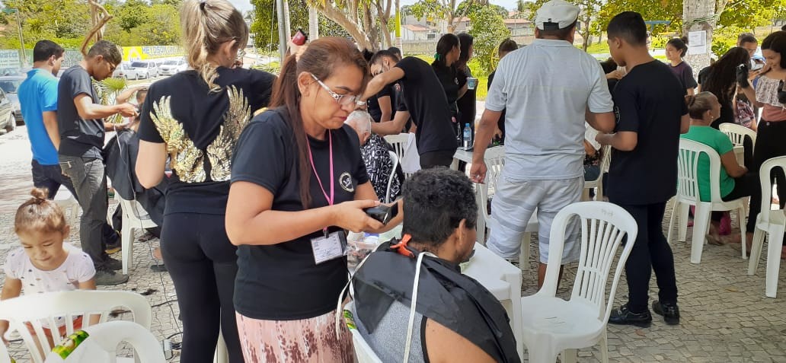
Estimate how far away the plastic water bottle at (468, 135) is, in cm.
544.7
